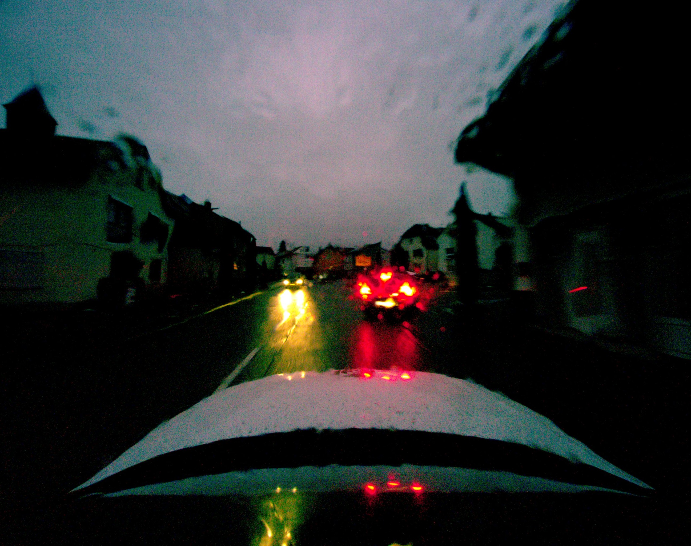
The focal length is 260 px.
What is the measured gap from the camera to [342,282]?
37.9m

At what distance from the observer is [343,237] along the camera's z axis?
105 ft

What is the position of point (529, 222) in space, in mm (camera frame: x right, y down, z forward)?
(4381, -1191, 6334)

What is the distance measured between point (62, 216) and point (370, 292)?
13180mm

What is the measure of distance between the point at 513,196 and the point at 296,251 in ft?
246

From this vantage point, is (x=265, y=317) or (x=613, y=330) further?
(x=265, y=317)

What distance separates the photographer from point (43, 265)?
10560 mm

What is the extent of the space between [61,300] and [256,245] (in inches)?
437

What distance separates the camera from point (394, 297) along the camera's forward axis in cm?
835

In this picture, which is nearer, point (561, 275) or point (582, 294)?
point (582, 294)

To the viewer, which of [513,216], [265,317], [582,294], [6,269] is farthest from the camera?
[6,269]

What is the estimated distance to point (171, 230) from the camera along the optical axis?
753 inches

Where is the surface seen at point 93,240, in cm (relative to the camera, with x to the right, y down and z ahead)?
(-1130, -135, 1135)

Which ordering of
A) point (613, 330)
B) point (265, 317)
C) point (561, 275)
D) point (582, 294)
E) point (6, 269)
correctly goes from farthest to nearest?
point (6, 269) > point (265, 317) > point (561, 275) > point (582, 294) > point (613, 330)

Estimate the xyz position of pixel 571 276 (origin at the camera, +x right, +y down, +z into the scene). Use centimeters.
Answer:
(462, 10, 541)

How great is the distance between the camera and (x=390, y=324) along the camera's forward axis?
770cm

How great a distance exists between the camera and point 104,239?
12019 mm

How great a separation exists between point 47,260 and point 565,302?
17748 millimetres

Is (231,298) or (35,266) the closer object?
(35,266)

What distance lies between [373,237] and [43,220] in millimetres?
26440

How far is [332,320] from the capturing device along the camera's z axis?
8.05 meters

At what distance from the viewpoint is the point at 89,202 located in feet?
36.7

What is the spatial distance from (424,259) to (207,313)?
4177cm
